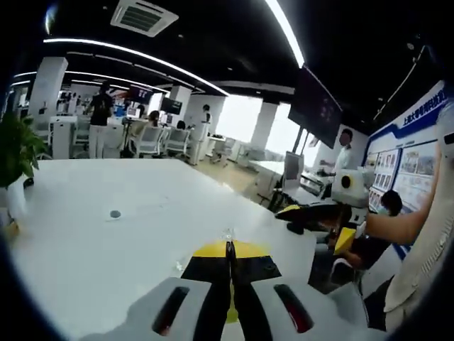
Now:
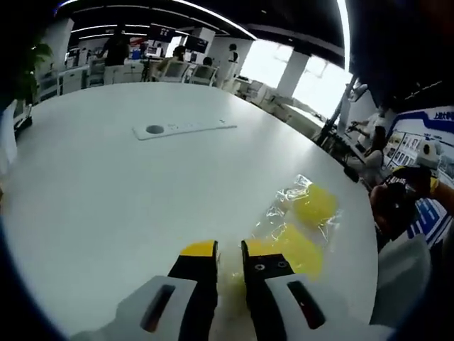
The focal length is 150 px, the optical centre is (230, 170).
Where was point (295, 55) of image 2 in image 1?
[265, 106]
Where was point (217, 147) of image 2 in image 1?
[152, 229]
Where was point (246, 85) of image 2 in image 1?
[221, 143]
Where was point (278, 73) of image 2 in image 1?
[250, 127]
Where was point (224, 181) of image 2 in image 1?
[149, 253]
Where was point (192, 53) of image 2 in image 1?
[168, 115]
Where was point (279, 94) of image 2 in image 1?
[253, 147]
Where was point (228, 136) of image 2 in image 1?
[164, 219]
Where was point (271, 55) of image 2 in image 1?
[243, 109]
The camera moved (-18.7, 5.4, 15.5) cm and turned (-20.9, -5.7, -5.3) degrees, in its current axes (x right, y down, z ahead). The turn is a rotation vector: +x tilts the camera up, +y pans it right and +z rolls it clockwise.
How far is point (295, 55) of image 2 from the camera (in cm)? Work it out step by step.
Match in image 1: (265, 106)
Lens distortion: too large to triangulate
Depth by eye: about 343.1 cm
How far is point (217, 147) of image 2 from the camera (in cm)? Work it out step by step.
Match in image 1: (152, 229)
Lens distortion: too large to triangulate
Depth by eye: about 31.6 cm
